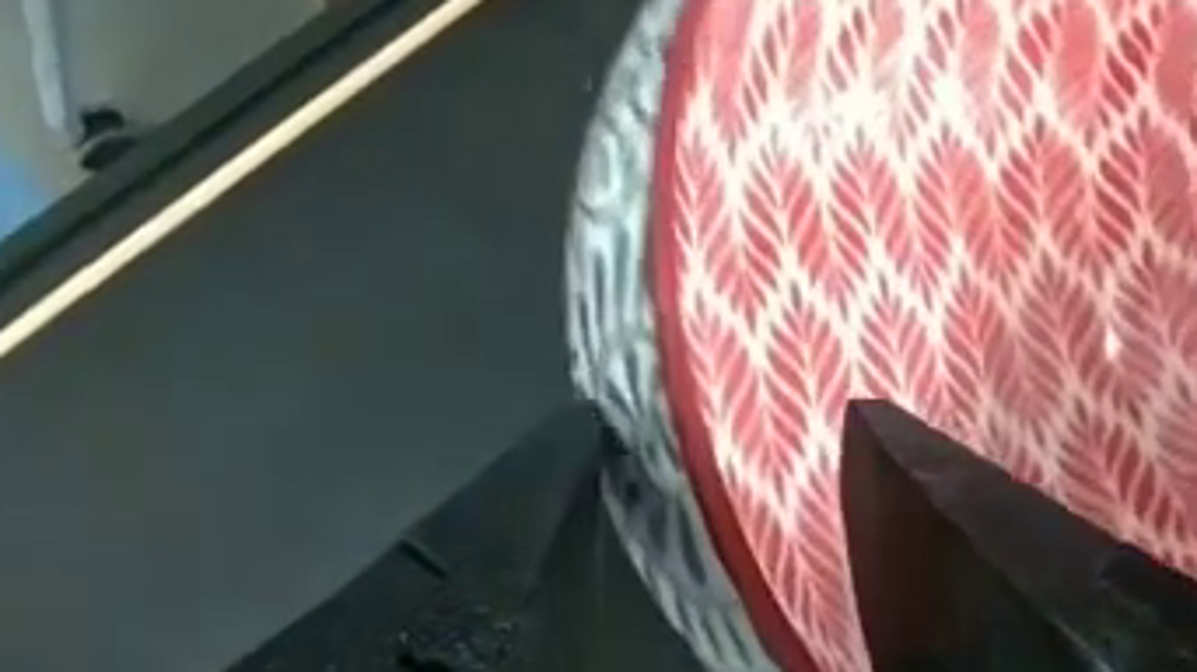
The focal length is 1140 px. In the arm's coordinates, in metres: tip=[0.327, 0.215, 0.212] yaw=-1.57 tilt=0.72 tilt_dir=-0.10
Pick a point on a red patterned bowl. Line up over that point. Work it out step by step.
Red patterned bowl: pixel (1048, 187)
Going straight down, the gripper lands at: (753, 466)
Error right in the image ≈ 0.055 m
Error up in the image ≈ 0.053 m
Image right, in the arm's axes = (cos(yaw), sin(yaw)) = (cos(-1.57), sin(-1.57)) = (0.001, -1.000)
Image up, in the arm's axes = (-sin(yaw), cos(yaw)) = (1.000, 0.001)
Move = error right · image right + error up · image up = 0.055 · (0.001, -1.000) + 0.053 · (1.000, 0.001) = (0.053, -0.055) m
Target = tip + move = (0.327, 0.215) + (0.053, -0.055) = (0.380, 0.160) m
Length of the move = √(0.053² + (-0.055)²) = 0.076 m
Lined up to begin with (within 0.02 m)? 0.076 ≥ 0.02, so no
